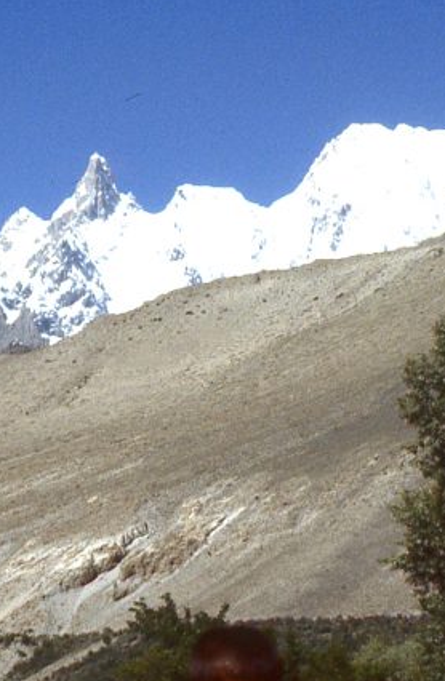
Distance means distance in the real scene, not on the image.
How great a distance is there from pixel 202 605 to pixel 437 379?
1469 inches

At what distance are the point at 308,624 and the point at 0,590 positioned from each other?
25915 millimetres

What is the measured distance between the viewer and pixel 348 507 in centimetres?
7266

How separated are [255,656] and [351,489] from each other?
2812 inches

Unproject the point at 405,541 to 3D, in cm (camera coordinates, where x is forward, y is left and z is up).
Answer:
(2921, -341, -373)

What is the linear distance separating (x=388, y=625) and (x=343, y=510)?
19.5 metres

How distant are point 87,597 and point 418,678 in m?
45.6

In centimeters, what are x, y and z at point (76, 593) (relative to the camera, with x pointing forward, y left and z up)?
(7255, 682, -1180)

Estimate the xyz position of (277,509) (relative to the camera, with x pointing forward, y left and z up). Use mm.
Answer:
(75652, -2669, -8134)

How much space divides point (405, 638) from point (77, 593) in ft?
88.4

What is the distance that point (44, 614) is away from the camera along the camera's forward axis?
70739mm

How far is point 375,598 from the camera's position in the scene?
6078 cm

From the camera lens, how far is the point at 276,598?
208ft

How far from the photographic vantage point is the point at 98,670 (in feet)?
171

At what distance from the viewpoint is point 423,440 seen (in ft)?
95.6

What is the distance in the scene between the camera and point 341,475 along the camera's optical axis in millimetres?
77174

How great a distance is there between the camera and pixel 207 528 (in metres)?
75.9

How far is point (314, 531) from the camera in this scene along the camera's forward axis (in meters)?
71.1
